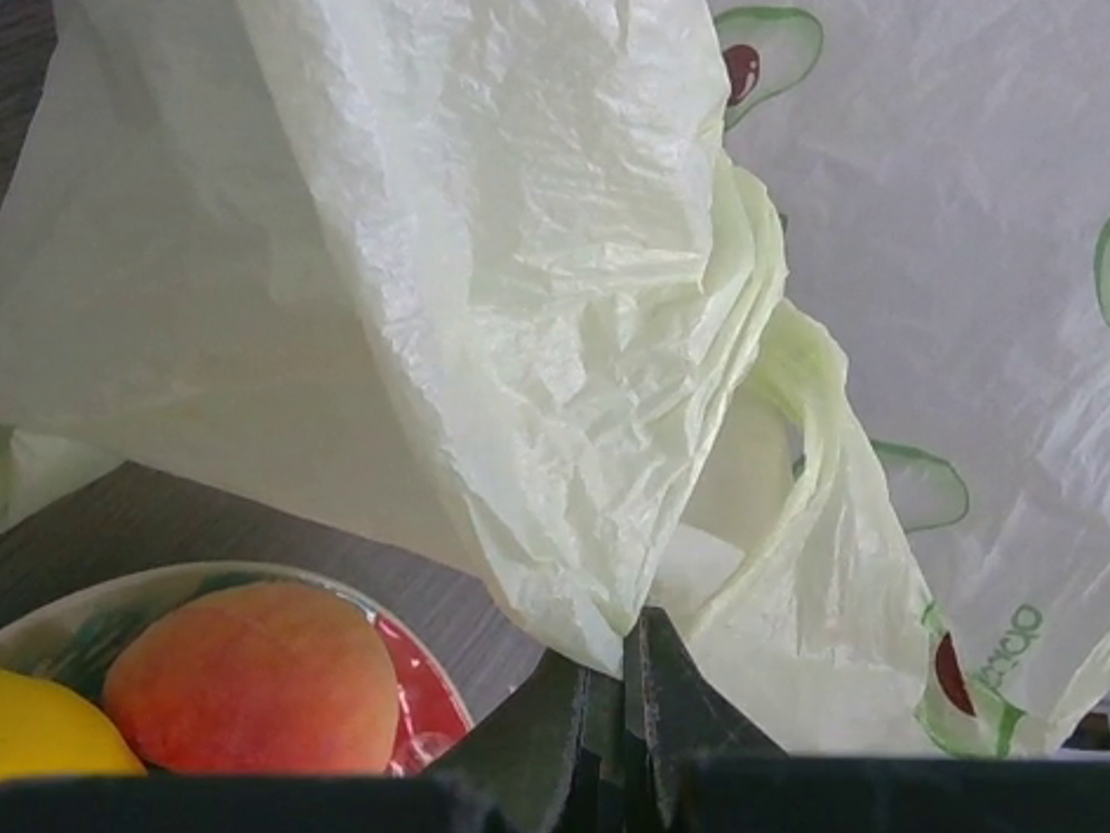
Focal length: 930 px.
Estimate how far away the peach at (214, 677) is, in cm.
23.4
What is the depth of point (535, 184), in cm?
12.1
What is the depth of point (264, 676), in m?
0.231
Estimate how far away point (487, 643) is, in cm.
38.9
